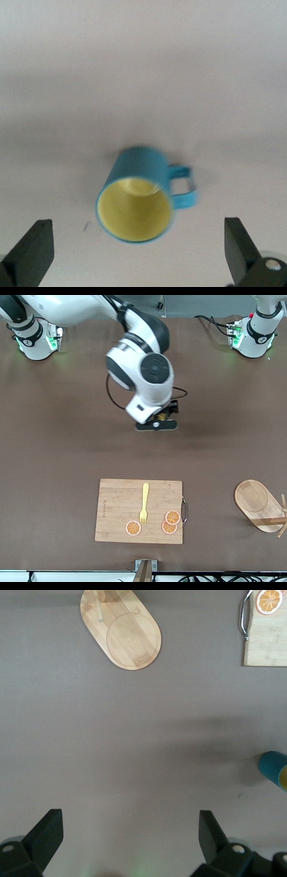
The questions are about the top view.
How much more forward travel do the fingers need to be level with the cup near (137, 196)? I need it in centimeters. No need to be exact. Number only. 21
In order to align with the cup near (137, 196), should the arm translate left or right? left
